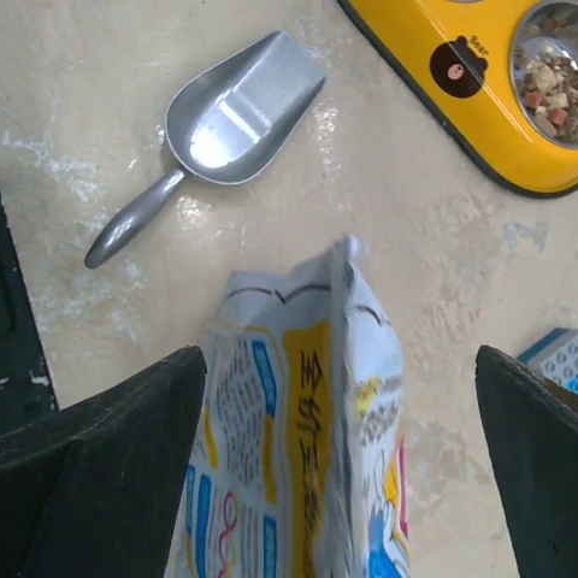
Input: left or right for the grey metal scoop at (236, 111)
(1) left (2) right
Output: 1
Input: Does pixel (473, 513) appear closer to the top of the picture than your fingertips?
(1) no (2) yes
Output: 1
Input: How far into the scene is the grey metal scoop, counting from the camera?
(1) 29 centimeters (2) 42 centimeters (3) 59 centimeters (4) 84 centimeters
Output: 2
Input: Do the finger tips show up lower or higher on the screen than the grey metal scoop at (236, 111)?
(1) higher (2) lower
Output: 2
